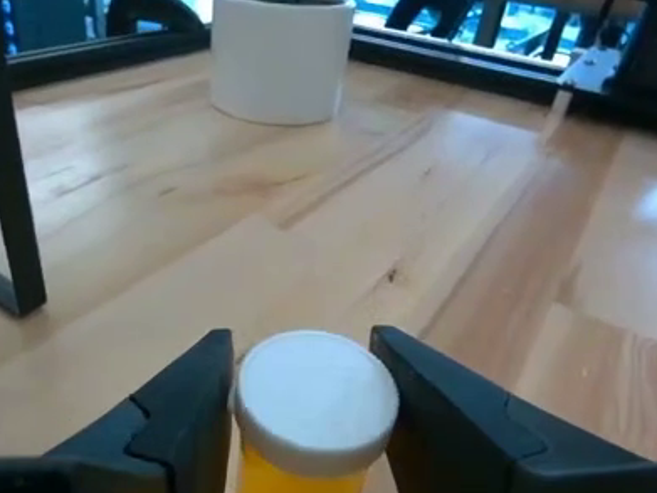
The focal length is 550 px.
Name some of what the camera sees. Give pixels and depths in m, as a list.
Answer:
- white cap (316, 396): 0.085 m
- small yellow-orange medicine bottle (299, 487): 0.084 m

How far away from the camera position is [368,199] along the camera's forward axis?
288 millimetres

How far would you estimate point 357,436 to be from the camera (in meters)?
0.081

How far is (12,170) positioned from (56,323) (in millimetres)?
55

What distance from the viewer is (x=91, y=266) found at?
20.3cm

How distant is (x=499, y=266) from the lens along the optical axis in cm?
25.0

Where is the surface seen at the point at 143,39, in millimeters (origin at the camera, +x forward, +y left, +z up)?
(452, 159, 178)

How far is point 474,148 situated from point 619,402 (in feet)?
0.714

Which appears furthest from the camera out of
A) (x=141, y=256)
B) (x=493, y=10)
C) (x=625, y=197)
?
(x=493, y=10)

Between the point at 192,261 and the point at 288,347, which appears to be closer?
the point at 288,347

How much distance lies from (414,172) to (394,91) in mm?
167

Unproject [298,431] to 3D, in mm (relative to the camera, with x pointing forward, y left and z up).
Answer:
(80, 5, -27)

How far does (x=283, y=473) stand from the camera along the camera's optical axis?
0.272ft

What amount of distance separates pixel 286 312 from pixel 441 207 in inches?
4.94

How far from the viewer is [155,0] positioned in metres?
0.487

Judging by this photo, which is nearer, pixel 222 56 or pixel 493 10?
pixel 222 56

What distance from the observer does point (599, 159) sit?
390 millimetres

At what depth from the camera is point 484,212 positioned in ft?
0.968
